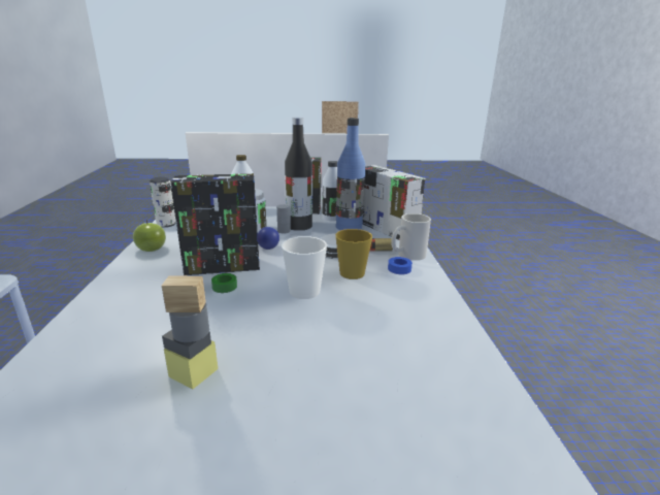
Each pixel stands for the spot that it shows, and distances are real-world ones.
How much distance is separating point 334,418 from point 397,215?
64.3 centimetres

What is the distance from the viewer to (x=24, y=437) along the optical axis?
482 mm

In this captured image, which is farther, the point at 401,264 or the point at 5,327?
the point at 5,327

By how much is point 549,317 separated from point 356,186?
4.863 feet

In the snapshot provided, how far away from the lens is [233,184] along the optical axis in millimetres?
811

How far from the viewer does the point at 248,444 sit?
47.8 cm

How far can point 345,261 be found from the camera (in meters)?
0.846

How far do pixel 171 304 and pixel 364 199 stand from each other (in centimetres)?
72.3

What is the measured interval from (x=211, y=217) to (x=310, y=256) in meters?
0.241

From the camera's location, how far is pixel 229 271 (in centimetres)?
88.5

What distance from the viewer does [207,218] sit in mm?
828

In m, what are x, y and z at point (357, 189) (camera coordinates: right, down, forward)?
(0.074, -0.157, 1.080)

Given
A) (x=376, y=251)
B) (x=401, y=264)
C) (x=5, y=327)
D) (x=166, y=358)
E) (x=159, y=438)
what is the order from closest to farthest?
(x=159, y=438), (x=166, y=358), (x=401, y=264), (x=376, y=251), (x=5, y=327)

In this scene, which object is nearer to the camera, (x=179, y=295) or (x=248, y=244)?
(x=179, y=295)

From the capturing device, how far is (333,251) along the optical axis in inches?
37.27

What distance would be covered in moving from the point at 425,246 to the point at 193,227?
527 mm

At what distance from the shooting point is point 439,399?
1.803 feet

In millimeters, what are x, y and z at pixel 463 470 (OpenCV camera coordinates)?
(150, 251, 451)

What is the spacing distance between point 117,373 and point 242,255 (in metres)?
0.356

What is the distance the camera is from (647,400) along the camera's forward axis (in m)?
1.500

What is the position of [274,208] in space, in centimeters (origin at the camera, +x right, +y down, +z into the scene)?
(-17.9, -12.6, 130.3)

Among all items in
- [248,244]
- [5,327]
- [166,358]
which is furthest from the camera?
[5,327]

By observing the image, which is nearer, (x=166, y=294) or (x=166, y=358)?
(x=166, y=294)
